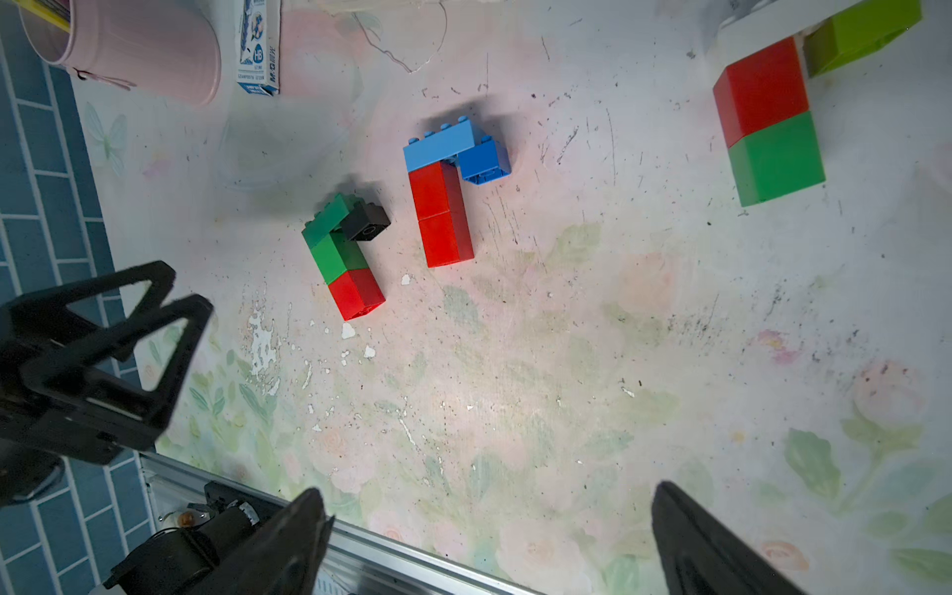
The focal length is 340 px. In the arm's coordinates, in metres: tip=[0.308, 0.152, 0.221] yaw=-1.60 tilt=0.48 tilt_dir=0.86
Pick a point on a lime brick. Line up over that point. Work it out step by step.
Lime brick: pixel (854, 33)
Where the gripper would land: (574, 331)
Offset right in the picture ≈ 0.137 m
Offset up in the picture ≈ 0.170 m
Picture right, in the arm's axes = (cos(yaw), sin(yaw)) = (cos(-1.60), sin(-1.60)) = (-0.029, -1.000)
Picture up, in the arm's axes = (-sin(yaw), cos(yaw)) = (1.000, -0.029)
Move = offset right × picture right + offset up × picture up = 0.137 × (-0.029, -1.000) + 0.170 × (1.000, -0.029) = (0.166, -0.142) m
Goal = tip + move = (0.308, 0.152) + (0.166, -0.142) = (0.474, 0.010) m
Distance to move = √(0.166² + (-0.142)²) = 0.218 m
Lined up to begin with (within 0.02 m)? 0.218 ≥ 0.02, so no
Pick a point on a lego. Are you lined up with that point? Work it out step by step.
Lego: pixel (758, 89)
Where the gripper would land: (574, 331)
Offset right in the picture ≈ 0.100 m
Offset up in the picture ≈ 0.151 m
Picture right, in the arm's axes = (cos(yaw), sin(yaw)) = (cos(-1.60), sin(-1.60)) = (-0.029, -1.000)
Picture up, in the arm's axes = (-sin(yaw), cos(yaw)) = (1.000, -0.029)
Move = offset right × picture right + offset up × picture up = 0.100 × (-0.029, -1.000) + 0.151 × (1.000, -0.029) = (0.148, -0.104) m
Goal = tip + move = (0.308, 0.152) + (0.148, -0.104) = (0.456, 0.048) m
Distance to move = √(0.148² + (-0.104)²) = 0.181 m
Lined up (within 0.02 m)? 0.181 ≥ 0.02, so no
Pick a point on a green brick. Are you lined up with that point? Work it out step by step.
Green brick: pixel (775, 157)
Where the gripper would land: (574, 331)
Offset right in the picture ≈ 0.112 m
Offset up in the picture ≈ 0.115 m
Picture right, in the arm's axes = (cos(yaw), sin(yaw)) = (cos(-1.60), sin(-1.60)) = (-0.029, -1.000)
Picture up, in the arm's axes = (-sin(yaw), cos(yaw)) = (1.000, -0.029)
Move = offset right × picture right + offset up × picture up = 0.112 × (-0.029, -1.000) + 0.115 × (1.000, -0.029) = (0.112, -0.115) m
Goal = tip + move = (0.308, 0.152) + (0.112, -0.115) = (0.420, 0.037) m
Distance to move = √(0.112² + (-0.115)²) = 0.161 m
Lined up (within 0.02 m)? 0.161 ≥ 0.02, so no
